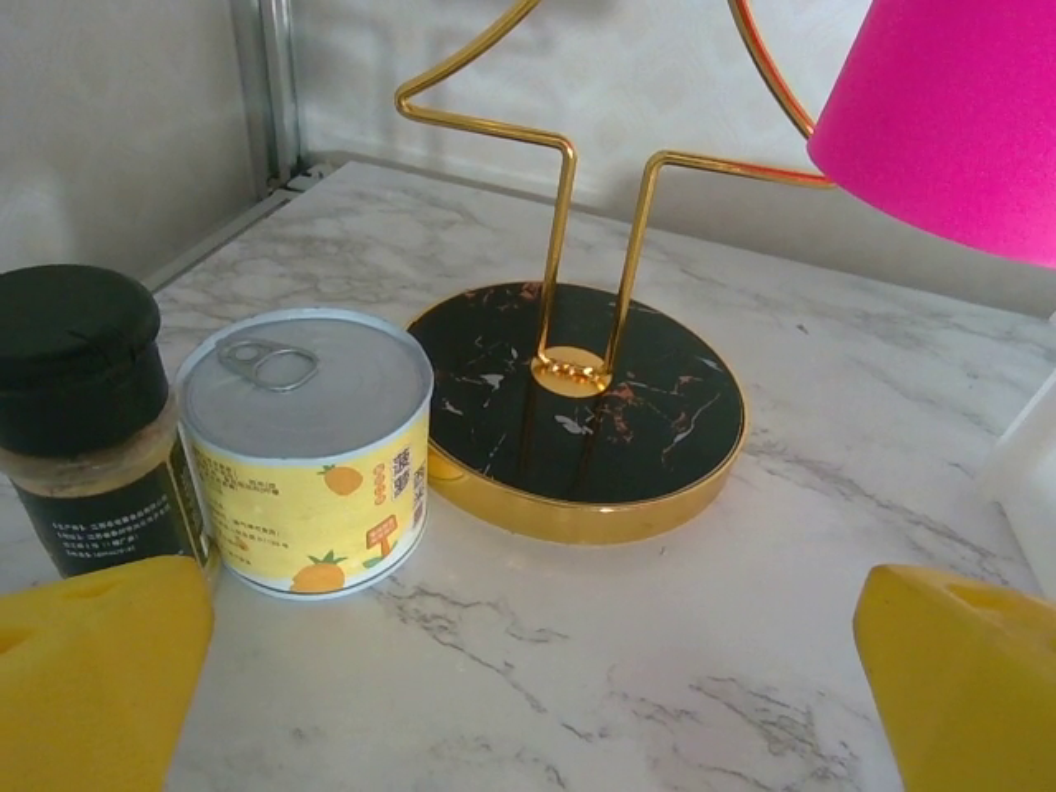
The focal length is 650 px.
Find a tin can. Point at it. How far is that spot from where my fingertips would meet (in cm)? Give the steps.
Where the fingertips would meet: pixel (532, 594), depth ≈ 9.5 cm
Tin can: pixel (306, 447), depth ≈ 17.7 cm
Forward = object depth − fingertip depth = 17.7 − 9.5 = 8.2 cm
Right of the fingertips ≈ -6.1 cm
Down from the fingertips ≈ -1.5 cm
Straight-line distance = √(forward² + right² + down²) = √(8.2² + (-6.1)² + (-1.5)²) = 10.3 cm
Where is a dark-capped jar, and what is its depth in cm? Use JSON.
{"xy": [83, 414], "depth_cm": 13.4}
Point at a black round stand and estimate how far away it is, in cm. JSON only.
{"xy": [578, 388], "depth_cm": 27.4}
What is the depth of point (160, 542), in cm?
16.8
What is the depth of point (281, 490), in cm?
17.7
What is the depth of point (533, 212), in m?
0.45
